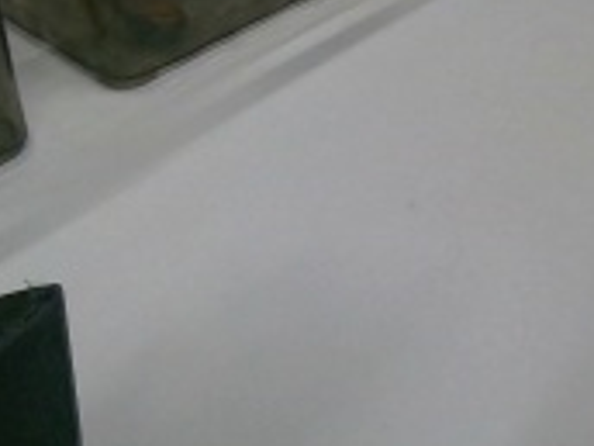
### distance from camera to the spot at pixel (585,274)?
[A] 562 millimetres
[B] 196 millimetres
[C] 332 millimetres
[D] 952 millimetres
[B] 196 millimetres

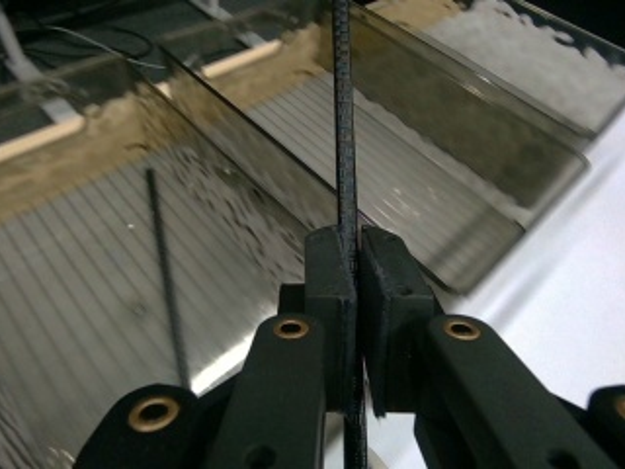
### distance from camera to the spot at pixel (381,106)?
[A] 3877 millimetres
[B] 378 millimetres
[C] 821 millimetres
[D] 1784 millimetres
[B] 378 millimetres

